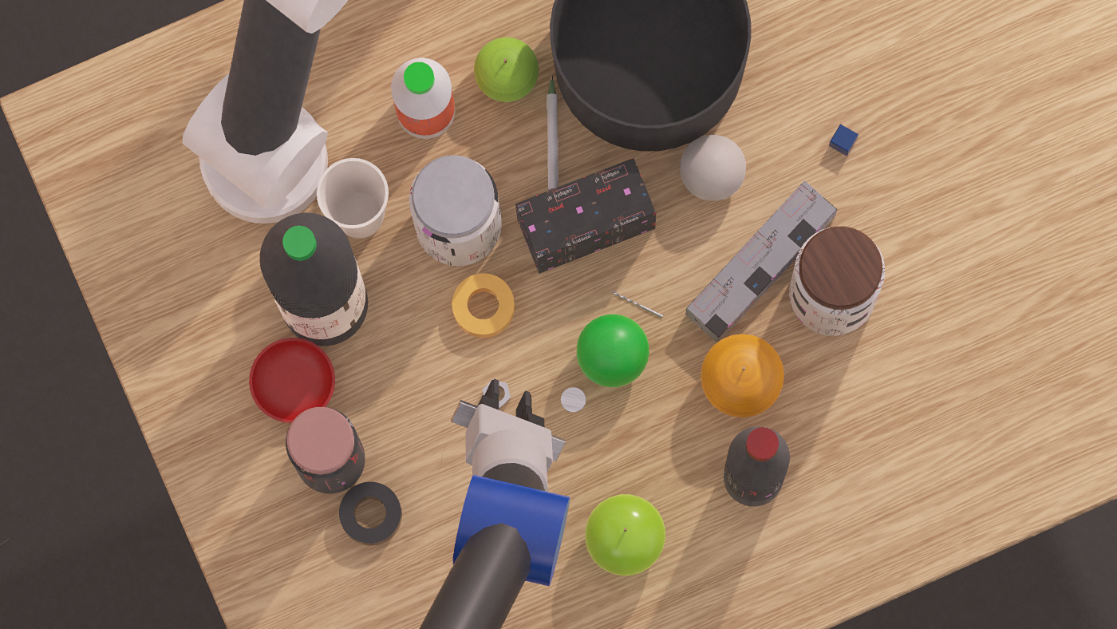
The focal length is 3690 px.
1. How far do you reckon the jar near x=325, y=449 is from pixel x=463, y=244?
0.25 metres
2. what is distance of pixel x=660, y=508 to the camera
3.68 metres
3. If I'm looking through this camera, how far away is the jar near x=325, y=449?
3.56 metres
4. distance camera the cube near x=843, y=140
3.72 metres
